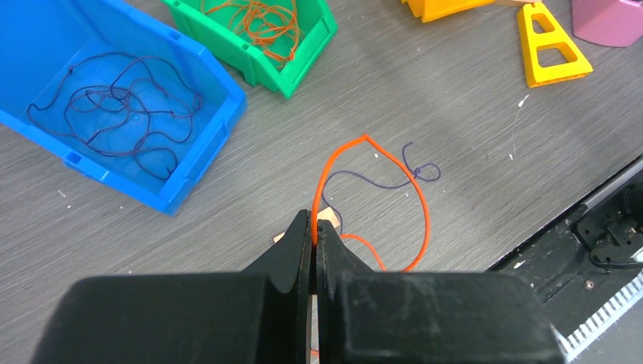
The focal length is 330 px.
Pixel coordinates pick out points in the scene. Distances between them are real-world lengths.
how far is it point (455,179) to point (227,205)
Answer: 11.3 inches
Tell me if point (29,92) is beyond 5.8 inches from the camera.
Answer: yes
Let me check the distance from point (29,162) to point (29,92).
Answer: 3.1 inches
From the camera's point of view, which is nearer: point (227,205) or point (543,90)?
Answer: point (227,205)
